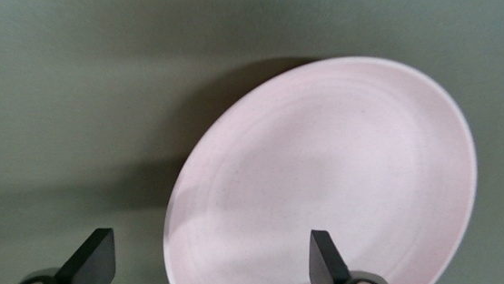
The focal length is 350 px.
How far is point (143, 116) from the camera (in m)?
0.194
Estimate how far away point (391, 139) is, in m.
0.231
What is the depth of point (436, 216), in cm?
24.7
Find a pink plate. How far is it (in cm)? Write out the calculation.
Location: (331, 187)
Opposite edges: (163, 232), (475, 155)
Apparent size = sqrt((475 - 163)^2 + (232 - 155)^2) = 321 px
True size: about 19.4 cm
Distance from the camera = focal length * true size / apparent size = 350 * 19.4 / 321 = 21.2 cm
